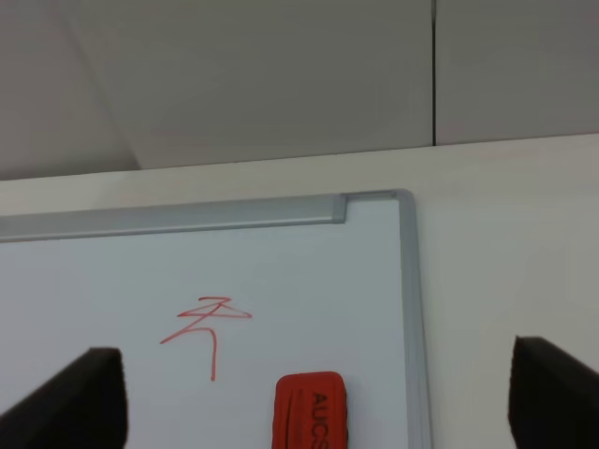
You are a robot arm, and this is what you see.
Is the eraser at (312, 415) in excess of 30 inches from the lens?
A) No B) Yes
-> A)
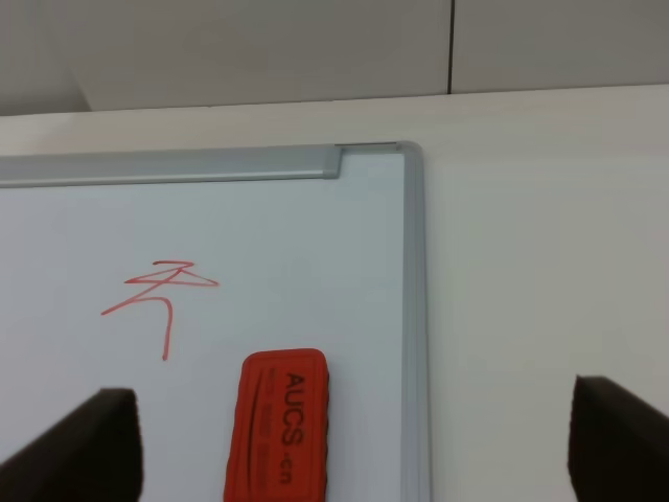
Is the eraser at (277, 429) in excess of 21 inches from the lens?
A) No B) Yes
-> A)
